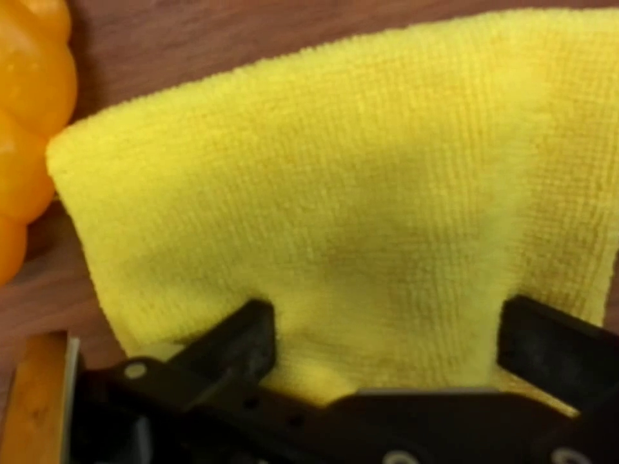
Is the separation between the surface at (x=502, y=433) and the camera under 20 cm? yes
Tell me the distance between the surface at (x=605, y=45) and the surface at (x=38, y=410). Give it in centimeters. 14.5 cm
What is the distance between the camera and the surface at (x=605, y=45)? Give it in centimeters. 11.4 cm
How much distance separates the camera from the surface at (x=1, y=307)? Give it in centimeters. 16.7 cm
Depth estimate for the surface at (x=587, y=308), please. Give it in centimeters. 13.9 cm
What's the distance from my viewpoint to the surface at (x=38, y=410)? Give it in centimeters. 8.6 cm
